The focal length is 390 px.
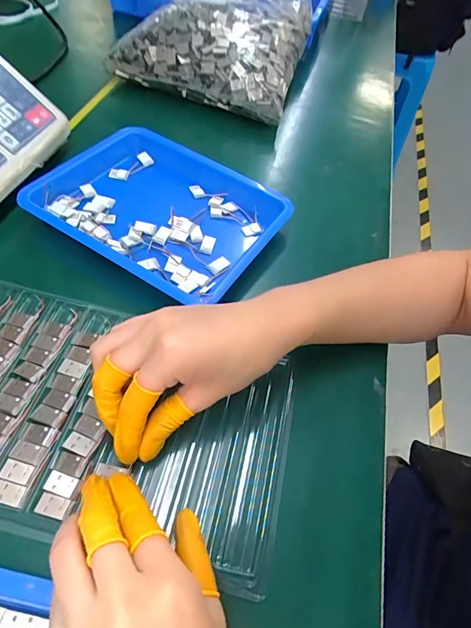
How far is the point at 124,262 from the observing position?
0.325 metres

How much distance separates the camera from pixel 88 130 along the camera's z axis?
52.7 cm

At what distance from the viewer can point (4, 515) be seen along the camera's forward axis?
232 mm

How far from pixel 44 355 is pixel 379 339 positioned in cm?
26.1

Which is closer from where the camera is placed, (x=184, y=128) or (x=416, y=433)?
(x=184, y=128)

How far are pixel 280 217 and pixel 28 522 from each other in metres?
0.312

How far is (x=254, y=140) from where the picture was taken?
1.682 feet

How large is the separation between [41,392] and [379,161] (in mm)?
488

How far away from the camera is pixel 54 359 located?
0.949ft

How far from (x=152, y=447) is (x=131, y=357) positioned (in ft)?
0.200

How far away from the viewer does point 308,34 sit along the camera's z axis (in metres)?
0.567

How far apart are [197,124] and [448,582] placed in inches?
21.92

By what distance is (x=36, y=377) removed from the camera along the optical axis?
0.278 m

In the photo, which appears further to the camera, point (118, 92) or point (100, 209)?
point (118, 92)

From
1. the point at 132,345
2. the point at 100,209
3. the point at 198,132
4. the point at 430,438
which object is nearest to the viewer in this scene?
the point at 132,345

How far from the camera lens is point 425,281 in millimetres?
328

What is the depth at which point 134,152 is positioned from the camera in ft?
1.428

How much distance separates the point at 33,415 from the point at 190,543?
13.3 centimetres

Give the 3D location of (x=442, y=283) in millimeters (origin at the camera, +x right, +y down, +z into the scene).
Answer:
(174, -26, 332)

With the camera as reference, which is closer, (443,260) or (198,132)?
(443,260)

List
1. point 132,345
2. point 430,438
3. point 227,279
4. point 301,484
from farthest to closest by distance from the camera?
1. point 430,438
2. point 227,279
3. point 301,484
4. point 132,345

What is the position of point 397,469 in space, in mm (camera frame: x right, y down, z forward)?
(196, 188, 477)

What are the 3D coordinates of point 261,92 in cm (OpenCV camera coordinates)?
(3.1, -26.9, 47.8)
